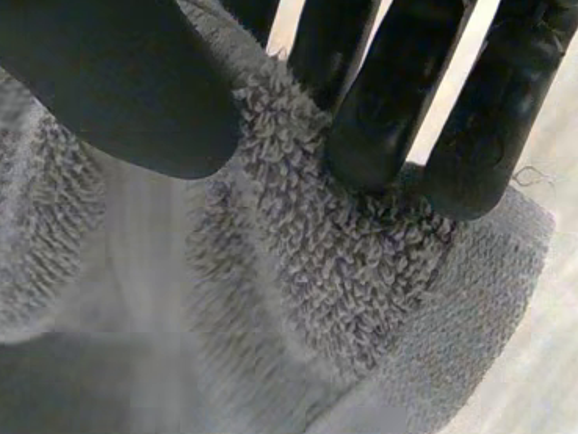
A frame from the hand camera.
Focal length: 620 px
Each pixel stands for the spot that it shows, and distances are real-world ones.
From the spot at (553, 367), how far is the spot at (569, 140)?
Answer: 219 mm.
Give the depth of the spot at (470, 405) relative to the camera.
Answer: 604 mm.
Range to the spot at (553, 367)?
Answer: 580 mm.
